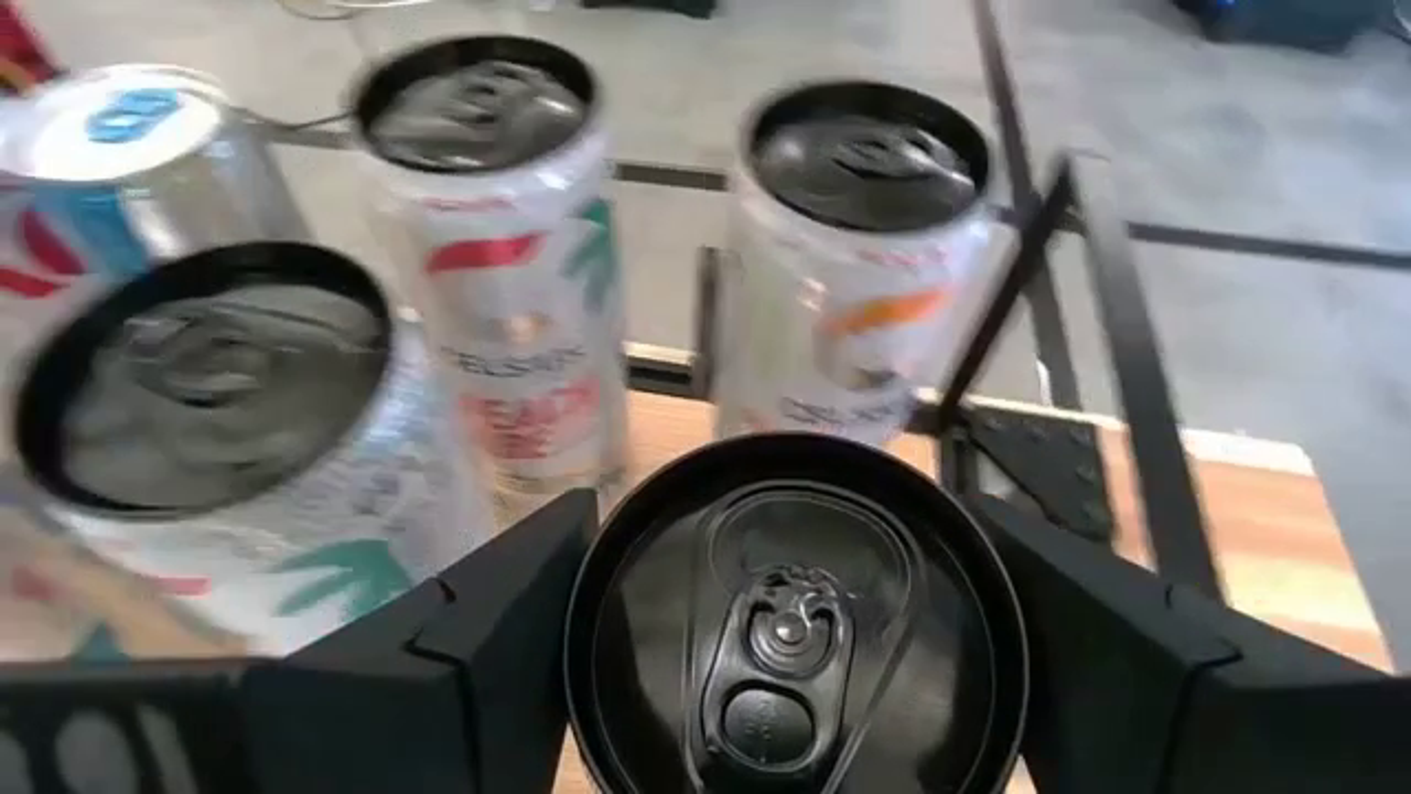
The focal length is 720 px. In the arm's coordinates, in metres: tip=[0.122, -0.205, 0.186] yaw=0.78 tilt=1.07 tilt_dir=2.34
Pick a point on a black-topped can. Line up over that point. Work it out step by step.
Black-topped can: pixel (796, 607)
Spot straight below the gripper: (785, 524)
Gap right in the picture ≈ -0.001 m
Gap up in the picture ≈ -0.020 m
Picture right, in the arm's axes = (cos(yaw), sin(yaw)) = (cos(0.78), sin(0.78)) = (0.711, 0.703)
Picture up, in the arm's axes = (-sin(yaw), cos(yaw)) = (-0.703, 0.711)
Move = gap right × picture right + gap up × picture up = -0.001 × (0.711, 0.703) + (-0.020) × (-0.703, 0.711) = (0.013, -0.015) m
Goal = tip + move = (0.122, -0.205) + (0.013, -0.015) = (0.135, -0.220) m
Length of the move = √(0.013² + (-0.015)²) = 0.01985 m
Lined up before moving (within 0.02 m)? 0.01985 < 0.02, so yes
